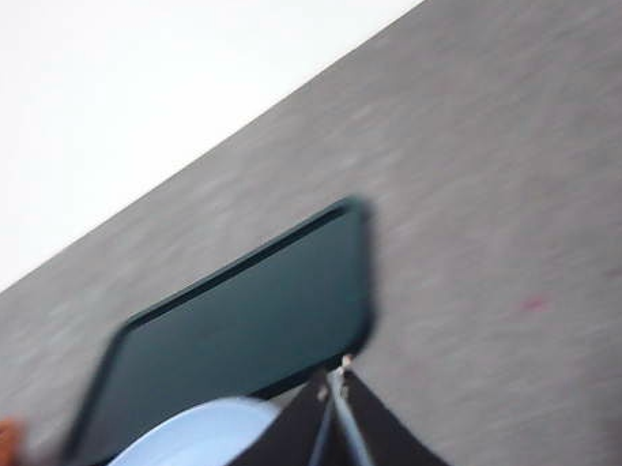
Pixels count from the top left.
(1) How far would my fingertips travel in a straight line to get to the tray at (244, 324)?
Solution: 30.9 cm from the fingertips.
